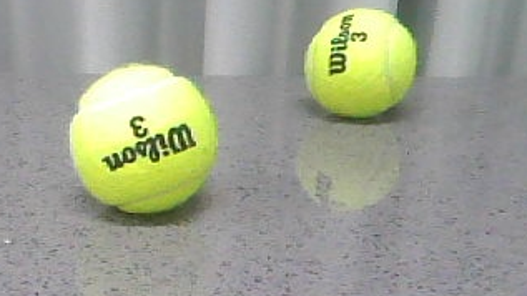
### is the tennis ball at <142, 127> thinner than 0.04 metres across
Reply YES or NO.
NO

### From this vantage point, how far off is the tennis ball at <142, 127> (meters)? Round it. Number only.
0.35

